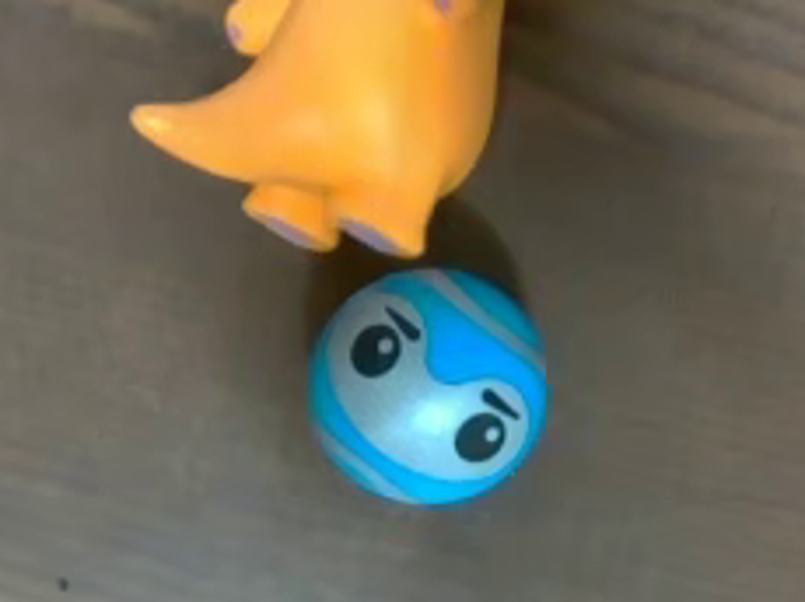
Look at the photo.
How wide is the blue face ball at (428, 397) from the gripper's point of view? No need to be exact. Spell it out. fifty-four millimetres
From the camera, how far is the blue face ball at (428, 397)? No need to be exact. Spell it out. two hundred fifty-six millimetres
